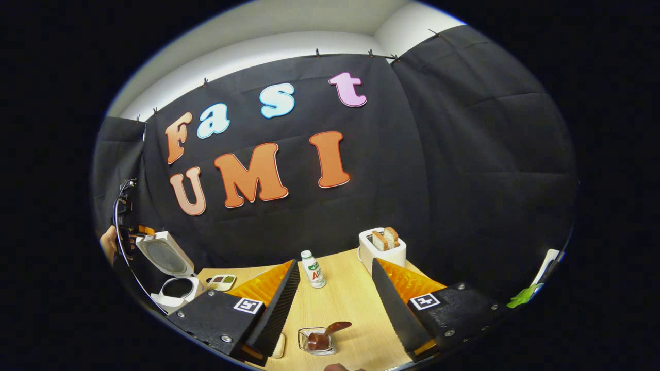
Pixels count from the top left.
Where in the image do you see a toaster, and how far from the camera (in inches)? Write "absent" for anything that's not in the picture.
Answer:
[382, 248], 19.4 in
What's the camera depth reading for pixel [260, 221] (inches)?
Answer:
Pixel [260, 221] sits about 32.5 in away.
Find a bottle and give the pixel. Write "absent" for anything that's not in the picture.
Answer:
[313, 269]
